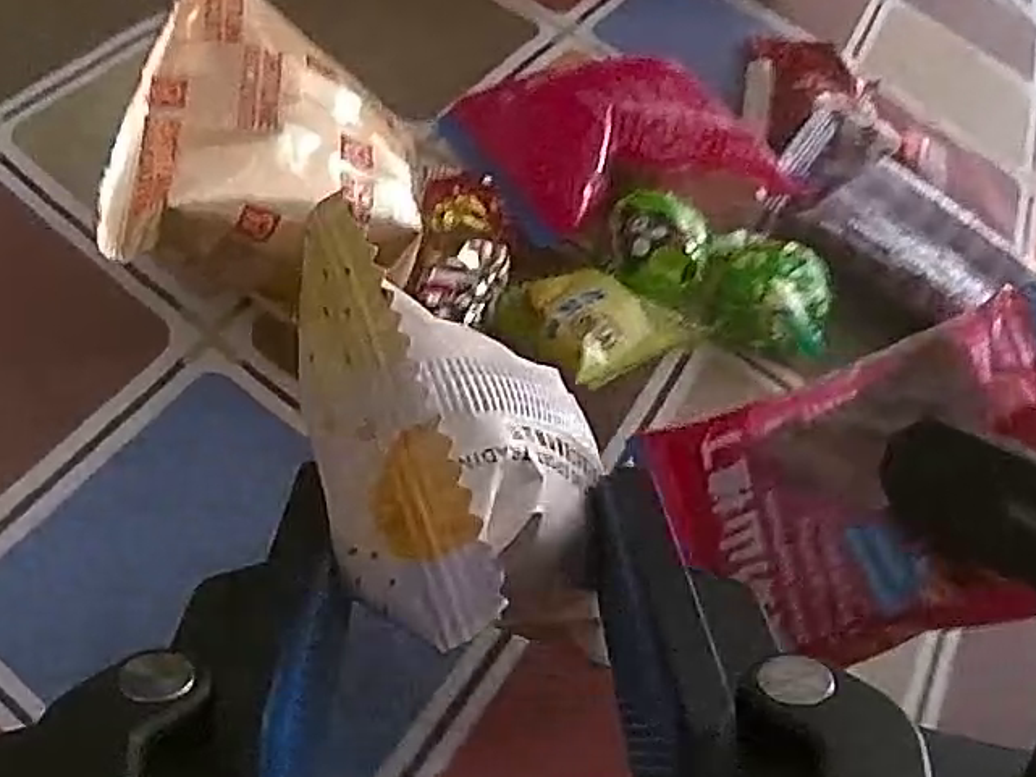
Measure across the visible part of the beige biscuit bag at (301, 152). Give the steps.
True size ≈ 5.1 cm
Edges: (133, 96), (416, 191)
Size in the image = √((416 − 133)² + (191 − 96)²) = 299 px
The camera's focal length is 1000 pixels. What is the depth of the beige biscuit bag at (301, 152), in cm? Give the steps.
Distance from the camera = focal length × true size / size in the image = 1000 × 5.1 / 299 = 17.1 cm
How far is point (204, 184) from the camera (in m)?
0.149
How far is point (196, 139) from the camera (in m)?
0.152
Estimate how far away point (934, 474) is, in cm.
13.0
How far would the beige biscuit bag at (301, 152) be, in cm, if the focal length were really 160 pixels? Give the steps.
Distance from the camera = focal length × true size / size in the image = 160 × 5.1 / 299 = 2.7 cm
